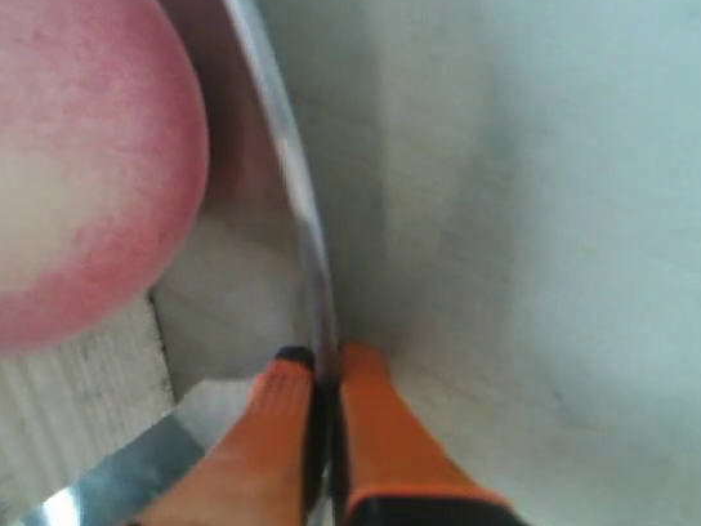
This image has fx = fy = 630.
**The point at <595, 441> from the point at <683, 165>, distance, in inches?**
My estimate is 2.0 inches.

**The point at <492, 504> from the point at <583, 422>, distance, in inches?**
My estimate is 2.1 inches.

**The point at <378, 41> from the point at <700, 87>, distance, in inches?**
My estimate is 2.1 inches.

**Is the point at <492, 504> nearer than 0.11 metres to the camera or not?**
yep

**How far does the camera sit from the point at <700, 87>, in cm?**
Roughly 9.1 centimetres from the viewpoint.

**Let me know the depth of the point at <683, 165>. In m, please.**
Around 0.095 metres.

